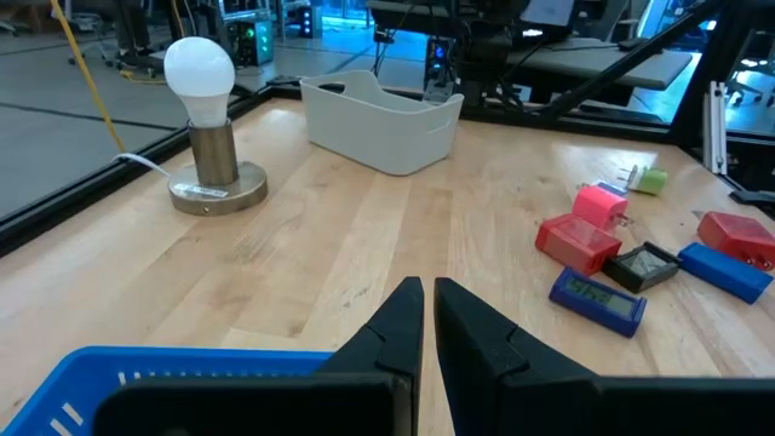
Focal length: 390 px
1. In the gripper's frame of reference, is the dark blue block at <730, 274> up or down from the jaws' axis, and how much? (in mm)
103 down
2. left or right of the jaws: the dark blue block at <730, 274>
right
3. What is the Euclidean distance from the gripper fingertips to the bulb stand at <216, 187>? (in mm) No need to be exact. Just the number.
349
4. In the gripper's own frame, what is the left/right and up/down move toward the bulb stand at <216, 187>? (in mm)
189 left; 47 down
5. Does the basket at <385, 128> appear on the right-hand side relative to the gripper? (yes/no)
no
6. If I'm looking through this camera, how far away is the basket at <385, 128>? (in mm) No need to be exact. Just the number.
462
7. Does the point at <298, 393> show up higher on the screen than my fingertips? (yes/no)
no
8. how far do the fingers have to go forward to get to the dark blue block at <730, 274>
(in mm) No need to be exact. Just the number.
207
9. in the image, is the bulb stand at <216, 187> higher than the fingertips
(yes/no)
yes
